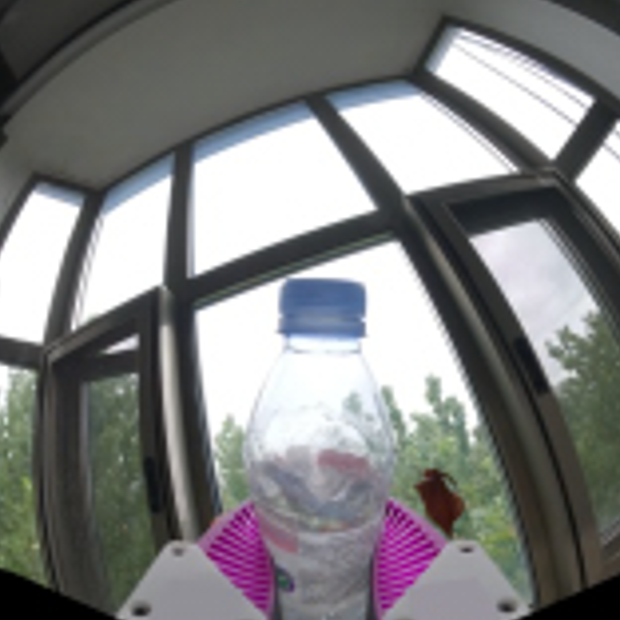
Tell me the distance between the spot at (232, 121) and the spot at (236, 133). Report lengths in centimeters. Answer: 14.7 cm.
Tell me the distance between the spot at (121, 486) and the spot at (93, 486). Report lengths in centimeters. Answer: 12.9 cm.
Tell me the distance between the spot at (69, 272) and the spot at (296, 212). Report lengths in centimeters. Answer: 108.3 cm.
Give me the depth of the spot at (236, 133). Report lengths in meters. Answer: 1.574 m.
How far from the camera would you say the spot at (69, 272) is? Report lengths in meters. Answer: 1.319 m.
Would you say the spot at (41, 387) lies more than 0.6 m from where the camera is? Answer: Yes.
